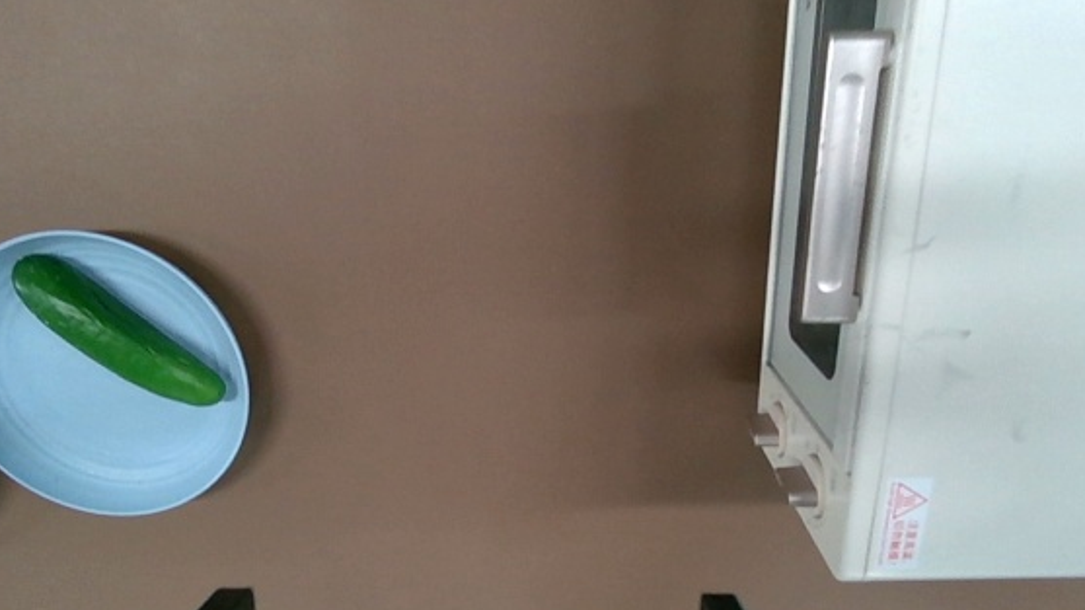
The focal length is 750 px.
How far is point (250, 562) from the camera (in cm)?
63.5
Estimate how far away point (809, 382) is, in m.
0.448
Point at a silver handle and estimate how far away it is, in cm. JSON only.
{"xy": [856, 57], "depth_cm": 32.7}
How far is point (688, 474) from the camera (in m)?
0.611
